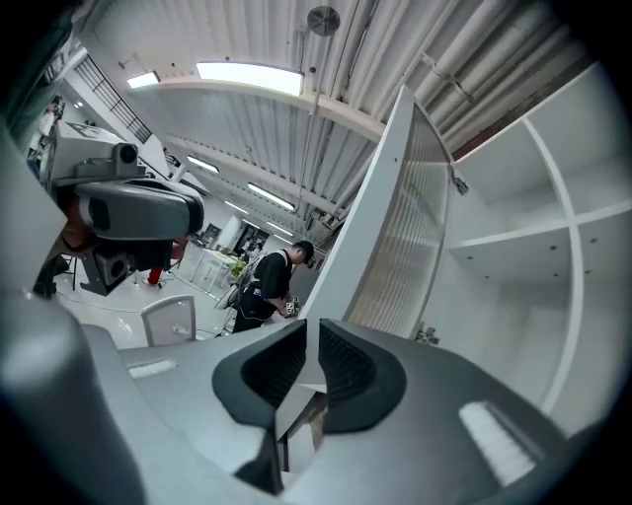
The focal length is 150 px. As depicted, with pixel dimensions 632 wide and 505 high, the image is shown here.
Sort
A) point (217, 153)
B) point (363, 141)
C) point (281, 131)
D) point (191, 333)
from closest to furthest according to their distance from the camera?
point (191, 333)
point (363, 141)
point (281, 131)
point (217, 153)

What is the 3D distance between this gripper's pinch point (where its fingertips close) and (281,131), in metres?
2.482

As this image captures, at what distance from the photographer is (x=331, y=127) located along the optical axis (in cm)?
146.1

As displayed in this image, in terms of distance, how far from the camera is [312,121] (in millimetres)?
1460

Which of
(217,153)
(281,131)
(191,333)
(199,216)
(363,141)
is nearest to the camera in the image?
(199,216)

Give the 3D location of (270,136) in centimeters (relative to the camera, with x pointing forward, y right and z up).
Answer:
(195.4, -72.0, 178.9)

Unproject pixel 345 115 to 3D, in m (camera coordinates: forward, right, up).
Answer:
(1.037, 0.256, 1.186)

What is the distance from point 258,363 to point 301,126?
2.264 m

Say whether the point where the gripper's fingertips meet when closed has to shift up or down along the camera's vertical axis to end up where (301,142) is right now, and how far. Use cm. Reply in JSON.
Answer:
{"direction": "up", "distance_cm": 160.9}

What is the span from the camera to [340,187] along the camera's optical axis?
2.526 meters

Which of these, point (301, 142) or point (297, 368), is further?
point (301, 142)

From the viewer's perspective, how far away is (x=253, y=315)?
4.661 feet

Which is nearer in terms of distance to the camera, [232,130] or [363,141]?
[363,141]

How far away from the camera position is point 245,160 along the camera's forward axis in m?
2.866

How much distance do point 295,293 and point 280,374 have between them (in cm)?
236.1

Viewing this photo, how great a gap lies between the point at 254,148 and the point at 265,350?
3.249m

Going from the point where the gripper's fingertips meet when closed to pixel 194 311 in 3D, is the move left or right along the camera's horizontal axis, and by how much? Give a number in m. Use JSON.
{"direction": "left", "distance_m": 0.849}

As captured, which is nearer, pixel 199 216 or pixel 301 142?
pixel 199 216

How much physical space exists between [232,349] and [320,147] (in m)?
2.304

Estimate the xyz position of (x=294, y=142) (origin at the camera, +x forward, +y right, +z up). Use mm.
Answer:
(1914, -314, 1598)

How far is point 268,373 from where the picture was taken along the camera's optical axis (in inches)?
2.58

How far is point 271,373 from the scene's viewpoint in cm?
6.7

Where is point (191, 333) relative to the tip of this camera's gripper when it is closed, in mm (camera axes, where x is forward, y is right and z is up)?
(672, -865, -530)

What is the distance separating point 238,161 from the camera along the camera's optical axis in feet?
9.470

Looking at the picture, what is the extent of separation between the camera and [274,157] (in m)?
2.445

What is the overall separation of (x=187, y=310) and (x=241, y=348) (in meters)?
1.154

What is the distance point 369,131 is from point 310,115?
2.673 feet
